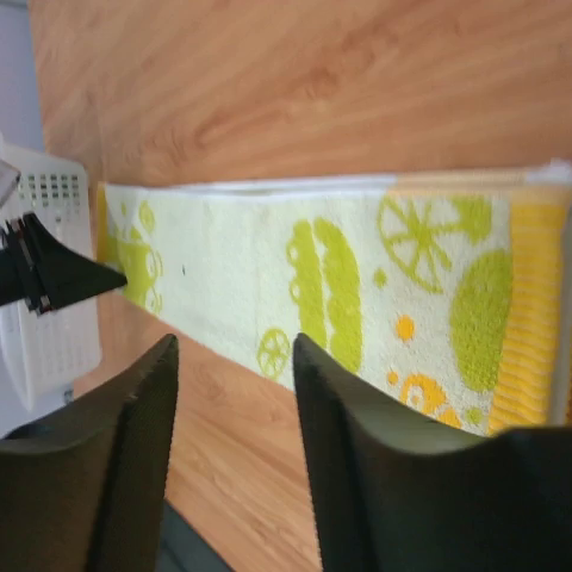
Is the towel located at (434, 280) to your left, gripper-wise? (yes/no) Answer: no
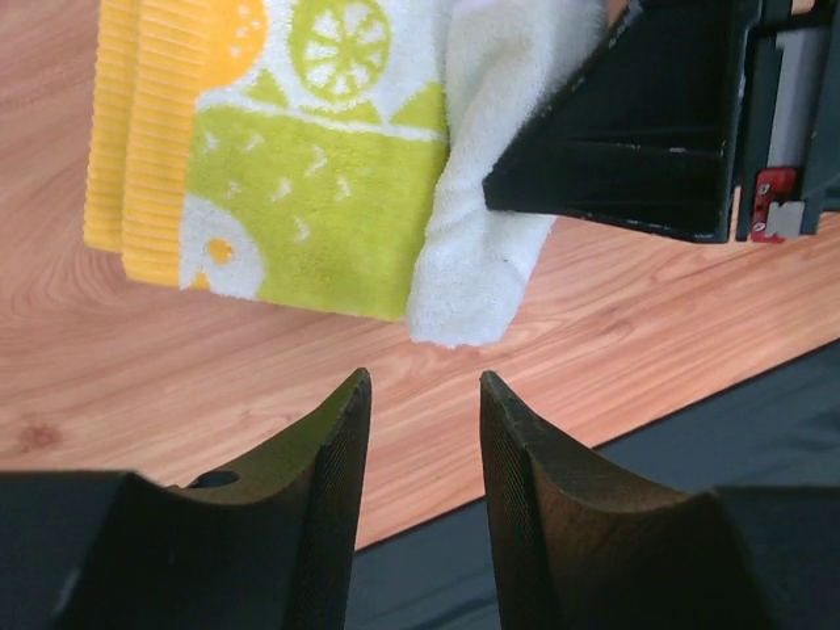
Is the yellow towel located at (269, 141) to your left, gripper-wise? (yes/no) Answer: yes
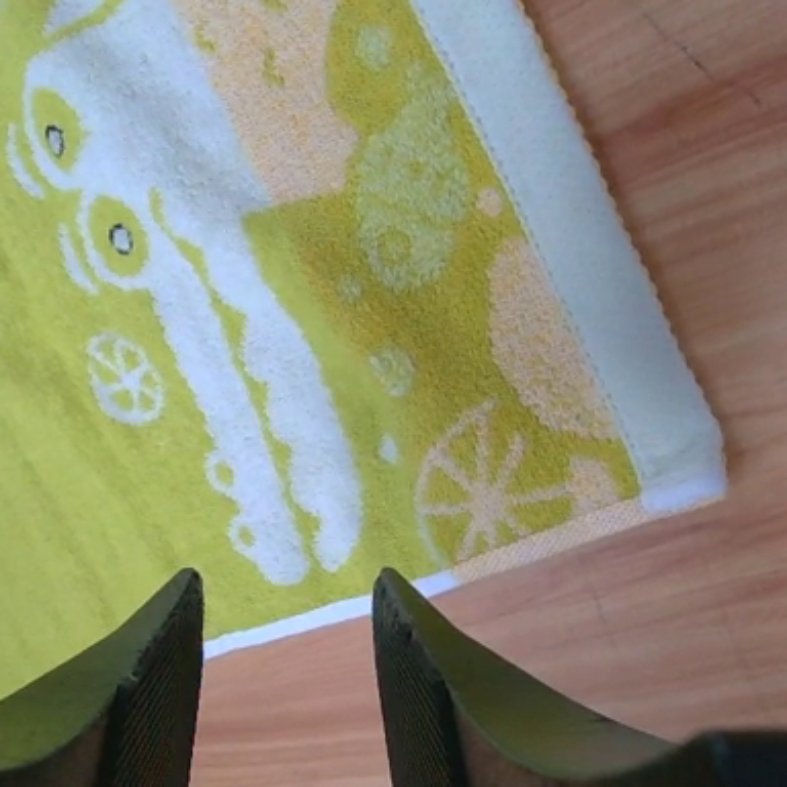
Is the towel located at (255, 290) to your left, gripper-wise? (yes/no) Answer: yes
